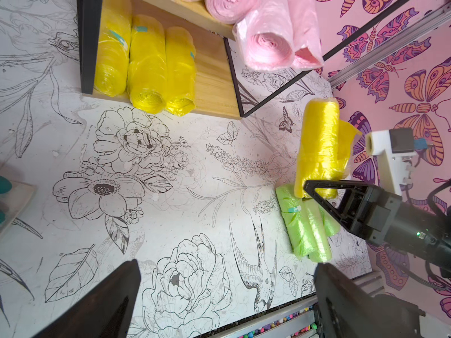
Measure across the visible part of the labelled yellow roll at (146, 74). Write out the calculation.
Physical size ~ 14.3 cm
Opposite edges: (145, 111), (150, 16)
Size in pixels = sqrt((150 - 145)**2 + (111 - 16)**2) = 95 px
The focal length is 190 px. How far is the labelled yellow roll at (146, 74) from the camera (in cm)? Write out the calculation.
Distance from the camera = focal length * physical size / size in pixels = 190 * 14.3 / 95 = 28.6 cm
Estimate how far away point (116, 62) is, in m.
0.238
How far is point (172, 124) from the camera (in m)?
0.330
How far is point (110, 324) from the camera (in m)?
0.077
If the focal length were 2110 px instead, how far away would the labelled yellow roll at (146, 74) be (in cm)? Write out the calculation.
Distance from the camera = focal length * physical size / size in pixels = 2110 * 14.3 / 95 = 317.6 cm
